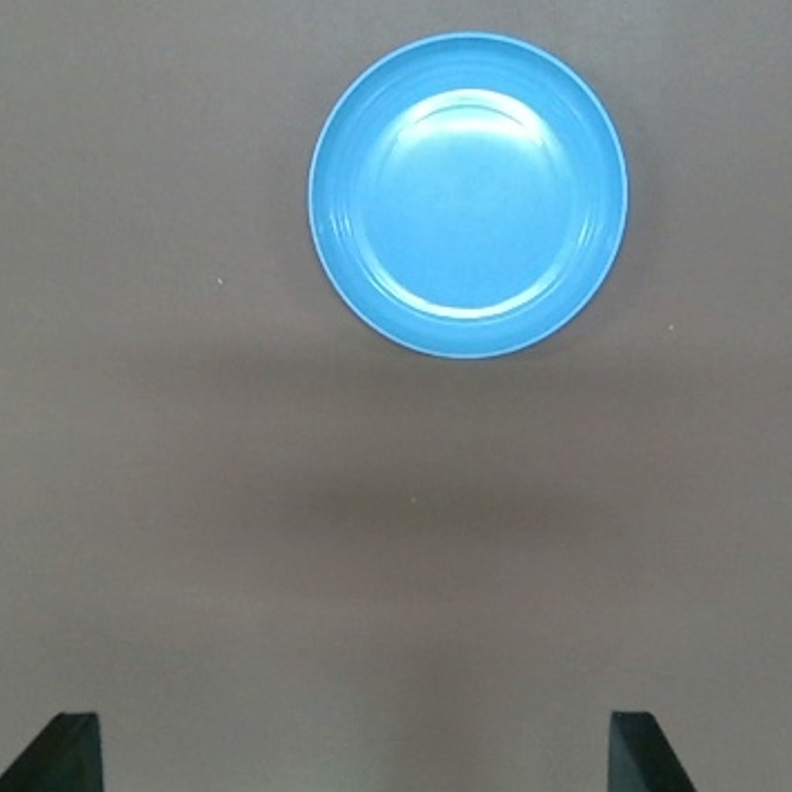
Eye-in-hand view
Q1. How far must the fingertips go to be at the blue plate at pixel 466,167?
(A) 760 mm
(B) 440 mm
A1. (B) 440 mm

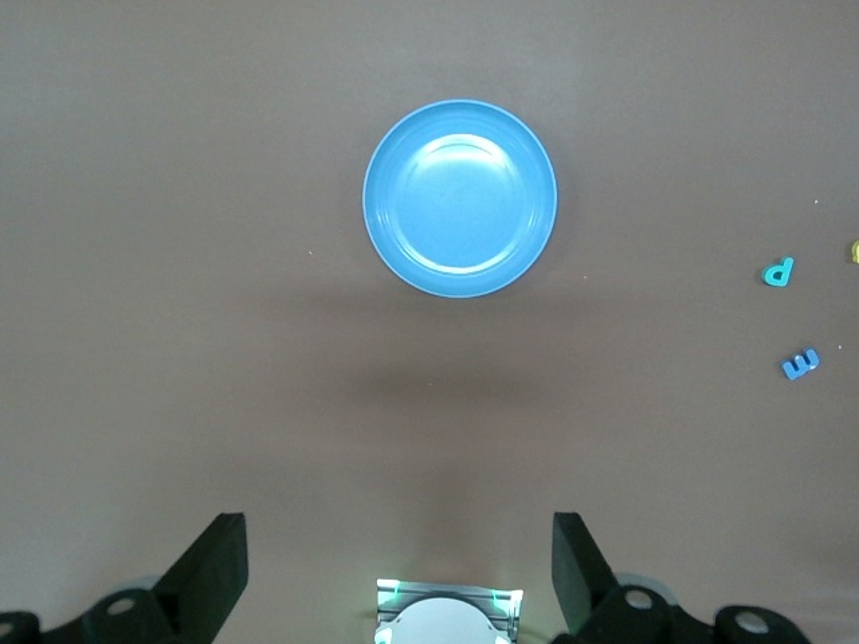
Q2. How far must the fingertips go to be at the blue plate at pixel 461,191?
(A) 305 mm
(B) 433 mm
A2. (B) 433 mm

